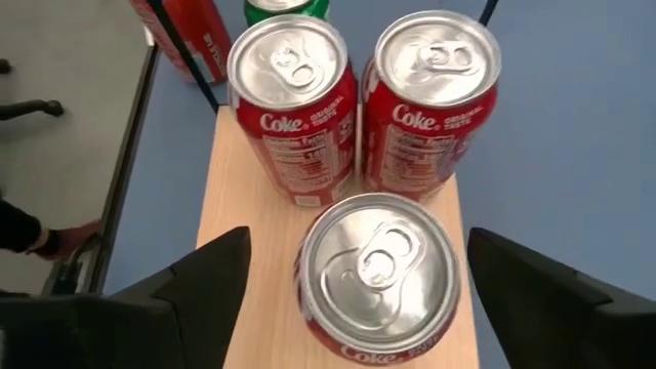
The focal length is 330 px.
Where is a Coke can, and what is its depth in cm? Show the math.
Location: (434, 68)
Endpoints: (362, 89), (487, 118)
Apparent size = sqrt((487 - 362)^2 + (118 - 89)^2) = 128 px
Real size ≈ 5.8 cm
Distance = focal length * real size / apparent size = 330 * 5.8 / 128 = 15.0 cm
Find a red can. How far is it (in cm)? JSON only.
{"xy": [195, 15], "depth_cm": 27.8}
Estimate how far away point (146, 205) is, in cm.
30.2
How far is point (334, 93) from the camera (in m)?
0.147
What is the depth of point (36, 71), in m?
1.392
